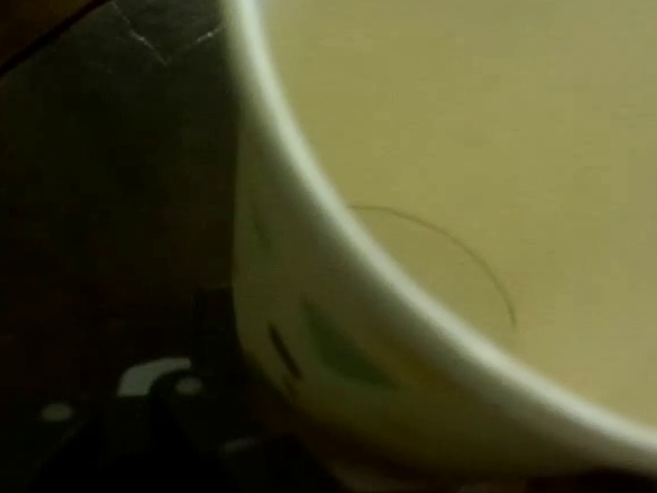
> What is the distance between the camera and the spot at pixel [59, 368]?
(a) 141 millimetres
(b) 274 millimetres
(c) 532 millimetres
(b)
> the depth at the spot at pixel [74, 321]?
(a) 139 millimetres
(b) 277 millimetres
(b)
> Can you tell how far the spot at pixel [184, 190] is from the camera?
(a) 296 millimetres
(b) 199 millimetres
(a)
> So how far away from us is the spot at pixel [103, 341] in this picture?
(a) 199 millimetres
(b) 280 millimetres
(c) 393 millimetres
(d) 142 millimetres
(b)
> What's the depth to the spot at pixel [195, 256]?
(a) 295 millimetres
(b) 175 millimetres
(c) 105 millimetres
(a)
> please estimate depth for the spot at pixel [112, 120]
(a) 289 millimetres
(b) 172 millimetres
(a)
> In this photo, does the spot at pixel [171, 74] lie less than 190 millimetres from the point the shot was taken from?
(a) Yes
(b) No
(b)
